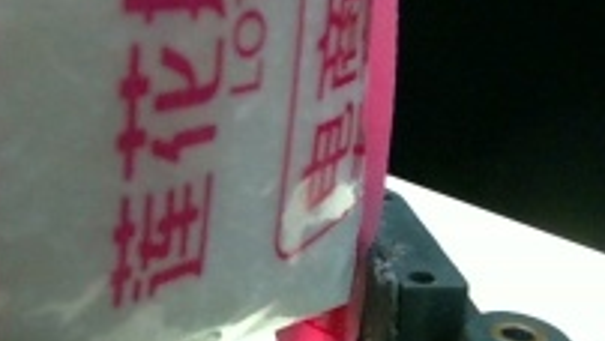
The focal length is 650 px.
Prompt: How far apart, point to point, are the spot at (390, 279) and the spot at (163, 339)? Measure in metres. A rough figure will do.
Response: Looks like 0.03 m.

Prompt: Give the depth of the spot at (1, 106) relative to the camera. Measure in metres. A rough figure will do.
Response: About 0.04 m.

Prompt: Depth to the spot at (456, 324), please. Measure in metres. A rough figure will do.
Response: The depth is 0.08 m.

Prompt: Does the spot at (591, 270) lie beyond 0.1 m of the camera?
Response: Yes.

